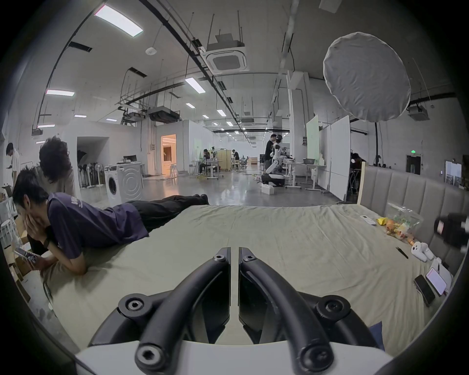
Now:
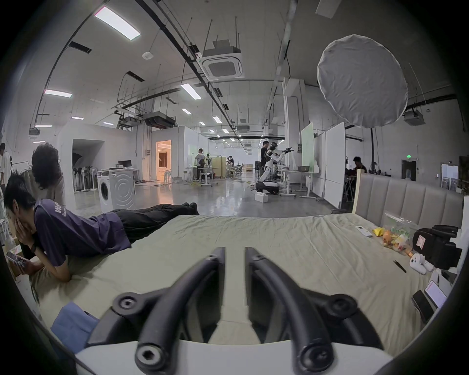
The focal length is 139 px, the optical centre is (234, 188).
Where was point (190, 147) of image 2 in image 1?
[195, 140]
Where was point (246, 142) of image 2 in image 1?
[250, 135]
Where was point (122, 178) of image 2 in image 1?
[130, 172]
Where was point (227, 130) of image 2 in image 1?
[231, 123]
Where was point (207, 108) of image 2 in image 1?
[211, 101]
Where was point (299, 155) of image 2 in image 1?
[305, 148]
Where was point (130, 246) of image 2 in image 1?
[147, 235]
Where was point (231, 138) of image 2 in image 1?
[236, 131]
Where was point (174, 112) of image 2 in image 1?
[178, 106]
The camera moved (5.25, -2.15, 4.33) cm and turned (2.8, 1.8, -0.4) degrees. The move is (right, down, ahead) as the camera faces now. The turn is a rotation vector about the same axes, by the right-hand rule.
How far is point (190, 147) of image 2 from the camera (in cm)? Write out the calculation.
Same point in image 1: (195, 140)
Lens distortion: small
Corrected for the turn = (195, 140) rotated by (-2.8, -1.8, 0.4) degrees = (191, 147)
Parallax in x = 191 - 190 = 1 px, too small to triangulate
Depth by eye ≈ 711.5 cm
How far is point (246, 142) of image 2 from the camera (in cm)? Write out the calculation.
Same point in image 1: (250, 135)
Lens distortion: small
Corrected for the turn = (250, 135) rotated by (-2.8, -1.8, 0.4) degrees = (246, 143)
Parallax in y = 143 - 142 = 1 px, too small to triangulate
Depth by eye ≈ 718.7 cm
